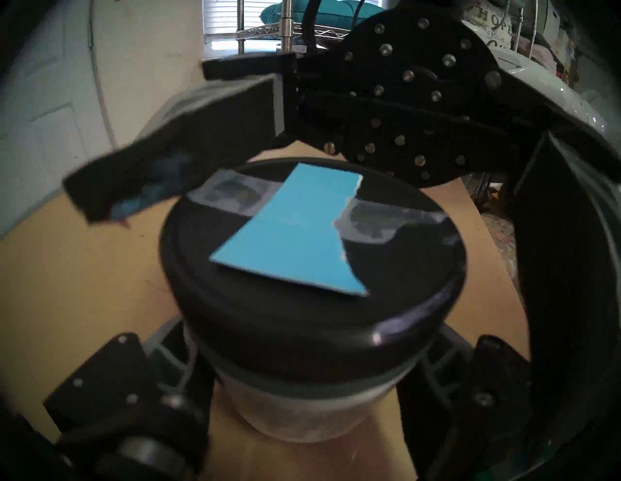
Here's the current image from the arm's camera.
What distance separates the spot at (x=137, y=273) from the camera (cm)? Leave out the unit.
15.1
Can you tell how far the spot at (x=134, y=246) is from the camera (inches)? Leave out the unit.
6.7
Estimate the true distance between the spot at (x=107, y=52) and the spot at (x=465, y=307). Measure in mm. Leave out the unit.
1177
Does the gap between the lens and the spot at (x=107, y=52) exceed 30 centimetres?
yes
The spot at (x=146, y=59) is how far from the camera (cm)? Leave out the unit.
69.1
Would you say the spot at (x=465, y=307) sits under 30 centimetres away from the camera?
yes
